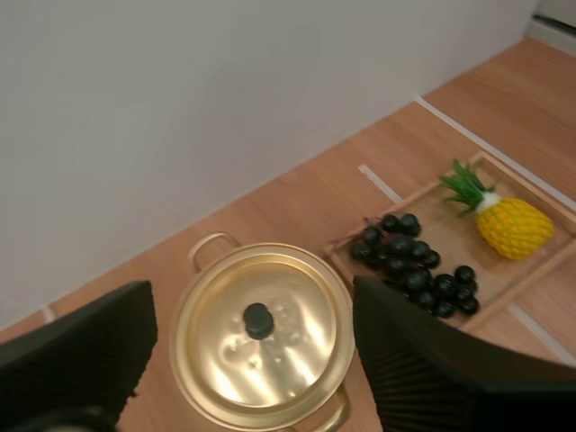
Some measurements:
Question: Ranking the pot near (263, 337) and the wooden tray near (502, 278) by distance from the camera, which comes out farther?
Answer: The wooden tray, it's more distant.

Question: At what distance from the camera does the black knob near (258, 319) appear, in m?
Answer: About 0.299 metres.

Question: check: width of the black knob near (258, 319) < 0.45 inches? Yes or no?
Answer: No.

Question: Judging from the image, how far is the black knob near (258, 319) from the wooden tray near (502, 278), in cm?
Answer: Around 27.8 centimetres.

